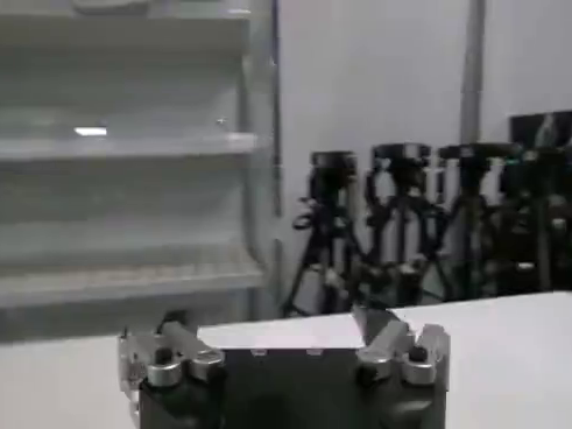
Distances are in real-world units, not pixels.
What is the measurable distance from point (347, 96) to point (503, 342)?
4.246 ft

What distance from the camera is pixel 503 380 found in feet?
1.44

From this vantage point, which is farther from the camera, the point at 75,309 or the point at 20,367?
the point at 75,309

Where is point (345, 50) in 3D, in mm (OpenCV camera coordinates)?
(242, -674, 1611)

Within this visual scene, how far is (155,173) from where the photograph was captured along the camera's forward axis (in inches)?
50.87

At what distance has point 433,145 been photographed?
1.80 m

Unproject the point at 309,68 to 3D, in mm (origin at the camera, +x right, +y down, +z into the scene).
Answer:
(92, -592, 1575)

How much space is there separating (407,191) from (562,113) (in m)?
0.86

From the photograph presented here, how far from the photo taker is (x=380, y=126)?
66.93 inches

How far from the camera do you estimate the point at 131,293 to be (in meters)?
0.95

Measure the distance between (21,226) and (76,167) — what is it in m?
0.26

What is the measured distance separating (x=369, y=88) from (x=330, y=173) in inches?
26.31

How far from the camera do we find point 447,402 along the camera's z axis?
1.305ft

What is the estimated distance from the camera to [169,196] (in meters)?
1.31

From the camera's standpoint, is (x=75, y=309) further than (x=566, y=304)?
Yes

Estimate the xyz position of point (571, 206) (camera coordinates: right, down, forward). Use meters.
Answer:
(0.931, -0.025, 1.326)

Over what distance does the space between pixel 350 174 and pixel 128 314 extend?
0.87m

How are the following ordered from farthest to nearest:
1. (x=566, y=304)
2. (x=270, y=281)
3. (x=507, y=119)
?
(x=507, y=119)
(x=270, y=281)
(x=566, y=304)

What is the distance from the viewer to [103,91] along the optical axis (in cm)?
123.8

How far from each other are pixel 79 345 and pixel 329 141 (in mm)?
1316

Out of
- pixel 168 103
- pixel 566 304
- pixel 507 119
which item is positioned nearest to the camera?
pixel 566 304

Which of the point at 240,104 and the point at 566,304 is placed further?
the point at 240,104

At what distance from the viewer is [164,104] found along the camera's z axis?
51.21 inches
